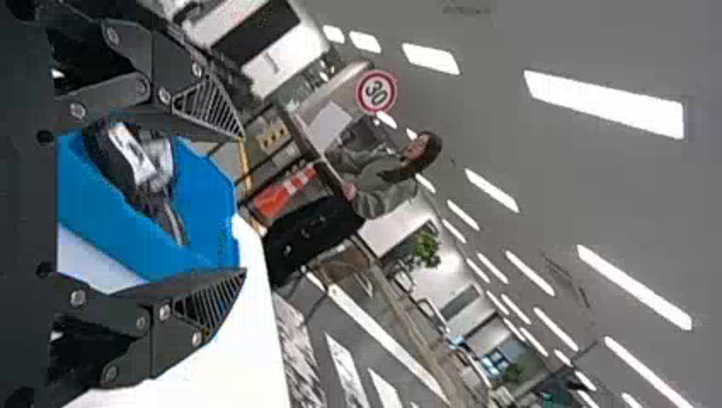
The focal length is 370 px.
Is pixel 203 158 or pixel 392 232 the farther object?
pixel 392 232

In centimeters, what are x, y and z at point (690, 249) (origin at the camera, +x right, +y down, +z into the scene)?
(238.5, 34.3, 269.5)

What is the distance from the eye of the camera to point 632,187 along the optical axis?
2823 millimetres

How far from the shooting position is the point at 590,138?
113.63 inches

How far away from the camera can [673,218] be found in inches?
104.55

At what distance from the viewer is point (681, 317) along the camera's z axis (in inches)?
127.26

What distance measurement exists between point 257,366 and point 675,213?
316.1 centimetres

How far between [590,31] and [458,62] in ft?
5.521

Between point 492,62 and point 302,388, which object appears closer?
point 302,388

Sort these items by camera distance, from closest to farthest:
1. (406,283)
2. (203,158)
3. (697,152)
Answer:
(203,158), (697,152), (406,283)

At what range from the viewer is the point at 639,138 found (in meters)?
2.460

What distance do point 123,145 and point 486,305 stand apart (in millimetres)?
8175

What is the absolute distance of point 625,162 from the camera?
106.76 inches

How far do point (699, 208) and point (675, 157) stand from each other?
409 mm

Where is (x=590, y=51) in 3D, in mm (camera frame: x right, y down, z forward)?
(1419, -959, 2323)

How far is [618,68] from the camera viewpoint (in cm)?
222.7

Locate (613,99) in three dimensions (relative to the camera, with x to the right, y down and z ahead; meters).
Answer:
(1.596, -0.667, 2.361)

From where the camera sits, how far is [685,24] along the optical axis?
1.758 m

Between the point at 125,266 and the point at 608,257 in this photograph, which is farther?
the point at 608,257

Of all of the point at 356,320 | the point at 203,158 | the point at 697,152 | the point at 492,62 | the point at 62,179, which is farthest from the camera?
the point at 356,320

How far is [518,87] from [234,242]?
10.746ft

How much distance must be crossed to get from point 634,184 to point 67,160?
3.367 meters

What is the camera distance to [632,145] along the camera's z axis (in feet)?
8.386
